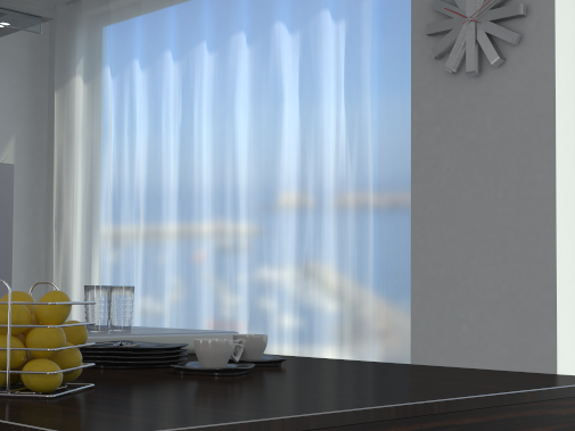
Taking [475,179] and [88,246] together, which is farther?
[88,246]

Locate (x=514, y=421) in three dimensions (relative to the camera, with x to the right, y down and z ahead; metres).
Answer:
(0.37, 0.34, 1.69)

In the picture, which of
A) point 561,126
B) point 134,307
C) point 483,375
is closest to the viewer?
point 483,375

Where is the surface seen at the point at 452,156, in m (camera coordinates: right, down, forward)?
(0.76, -0.27, 4.78)

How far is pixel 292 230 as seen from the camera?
551cm

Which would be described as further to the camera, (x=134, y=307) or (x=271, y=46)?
(x=134, y=307)

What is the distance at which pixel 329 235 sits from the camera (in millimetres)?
5377

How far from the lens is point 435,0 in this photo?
4.83 metres

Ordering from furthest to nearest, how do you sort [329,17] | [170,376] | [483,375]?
[329,17]
[483,375]
[170,376]

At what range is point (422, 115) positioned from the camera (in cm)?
490

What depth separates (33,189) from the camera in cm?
724

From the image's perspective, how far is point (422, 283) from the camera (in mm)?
4838

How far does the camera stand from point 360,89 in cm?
529

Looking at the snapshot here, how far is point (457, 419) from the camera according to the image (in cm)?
157

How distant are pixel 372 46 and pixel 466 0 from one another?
69 centimetres

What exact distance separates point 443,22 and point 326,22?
89cm

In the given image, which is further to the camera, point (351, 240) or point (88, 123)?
point (88, 123)

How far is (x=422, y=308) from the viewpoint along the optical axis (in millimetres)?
4829

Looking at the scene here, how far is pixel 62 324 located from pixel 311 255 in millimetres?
3857

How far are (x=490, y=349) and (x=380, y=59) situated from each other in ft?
5.14

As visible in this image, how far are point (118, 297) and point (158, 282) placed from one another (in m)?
3.71

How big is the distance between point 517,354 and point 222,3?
9.12 ft

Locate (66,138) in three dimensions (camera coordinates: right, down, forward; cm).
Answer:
(-156, -55, 704)
